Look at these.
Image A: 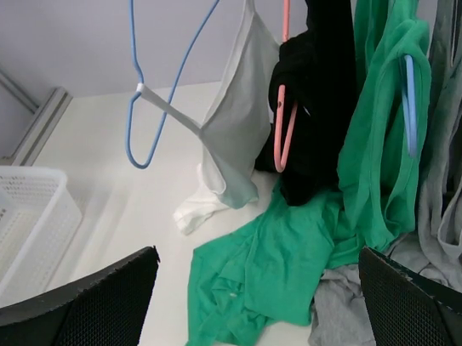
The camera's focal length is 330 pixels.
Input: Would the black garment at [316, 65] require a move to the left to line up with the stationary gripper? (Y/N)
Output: Y
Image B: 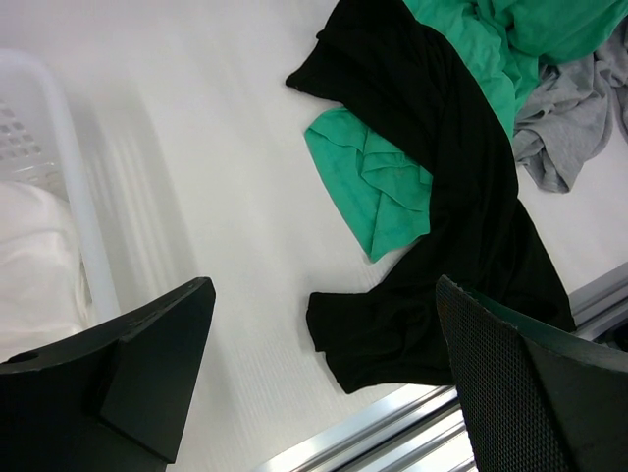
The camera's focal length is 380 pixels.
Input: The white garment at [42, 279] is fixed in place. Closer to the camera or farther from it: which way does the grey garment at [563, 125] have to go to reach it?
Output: closer
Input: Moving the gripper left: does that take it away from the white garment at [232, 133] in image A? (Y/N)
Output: N
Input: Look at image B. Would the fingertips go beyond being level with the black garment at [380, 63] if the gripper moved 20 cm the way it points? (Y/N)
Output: N
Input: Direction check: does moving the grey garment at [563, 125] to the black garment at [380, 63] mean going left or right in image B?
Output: left
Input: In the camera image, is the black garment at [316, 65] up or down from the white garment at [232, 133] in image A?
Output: up
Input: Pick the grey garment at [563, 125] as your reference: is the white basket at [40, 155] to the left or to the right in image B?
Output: left
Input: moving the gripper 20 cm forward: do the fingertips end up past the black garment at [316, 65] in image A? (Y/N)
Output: N
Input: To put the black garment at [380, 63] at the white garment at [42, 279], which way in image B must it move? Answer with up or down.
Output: down
